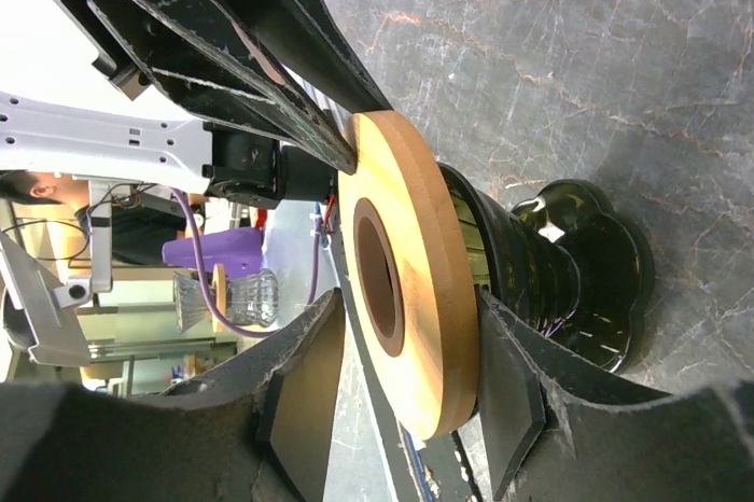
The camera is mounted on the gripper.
The round tan wooden collar at (408, 268) appears at a camera distance of 0.136 m.
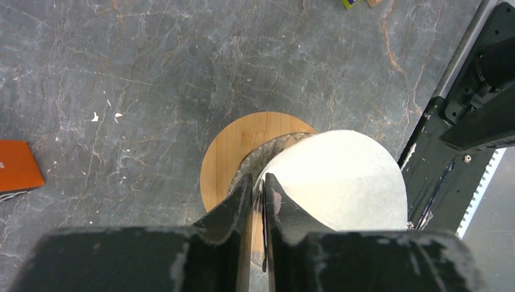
The orange filter box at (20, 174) appears at a camera distance of 0.254 m.
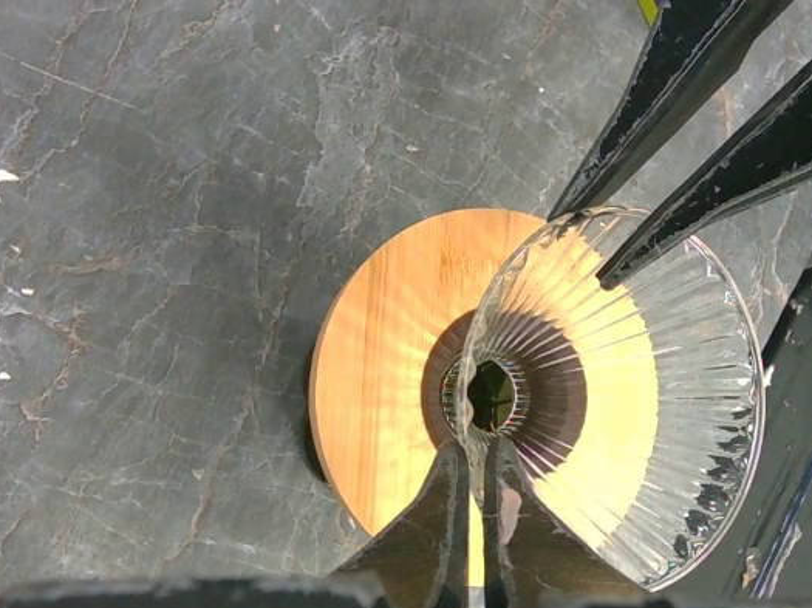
The filter appears at a camera distance of 0.214 m.
